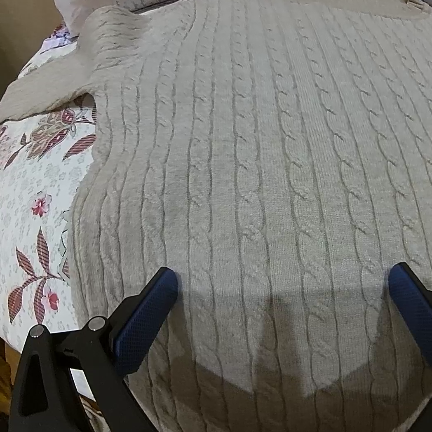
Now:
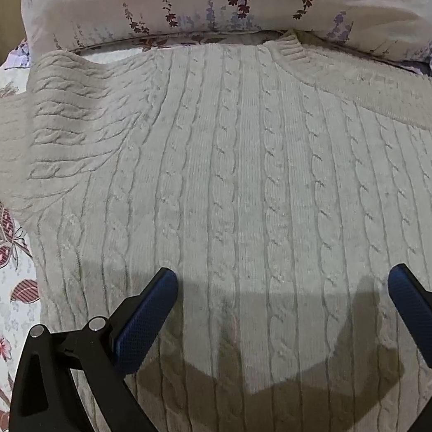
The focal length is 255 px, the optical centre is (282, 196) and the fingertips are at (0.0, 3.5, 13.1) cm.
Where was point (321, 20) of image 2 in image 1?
out of view
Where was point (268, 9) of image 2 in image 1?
out of view
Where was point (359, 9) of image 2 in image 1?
out of view
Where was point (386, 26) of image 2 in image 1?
out of view
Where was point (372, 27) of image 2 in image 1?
out of view
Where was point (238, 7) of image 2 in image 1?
out of view
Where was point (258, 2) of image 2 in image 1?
out of view
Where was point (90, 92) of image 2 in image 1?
[137, 28]
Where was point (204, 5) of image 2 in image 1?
out of view
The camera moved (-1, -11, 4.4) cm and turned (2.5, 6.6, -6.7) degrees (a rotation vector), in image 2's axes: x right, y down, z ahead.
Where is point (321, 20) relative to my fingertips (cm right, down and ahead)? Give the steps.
Match in image 1: out of view, so can't triangulate
Estimated depth: about 18.4 cm
Right of the camera: about 3.4 cm
Down from the camera: about -15.4 cm
Offset = (right, down, depth) - fingertips = (3.4, -15.4, 18.4) - (0.0, 3.5, 13.1) = (3.4, -18.9, 5.3) cm
If I closed now, would that point be between the fingertips? no
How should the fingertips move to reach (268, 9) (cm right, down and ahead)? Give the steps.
Match in image 1: out of view, so can't triangulate
Estimated depth: about 17.4 cm
Right of the camera: about -1.2 cm
Down from the camera: about -15.8 cm
Offset = (right, down, depth) - fingertips = (-1.2, -15.8, 17.4) - (0.0, 3.5, 13.1) = (-1.2, -19.3, 4.3) cm
If I closed now, would that point be between the fingertips? no
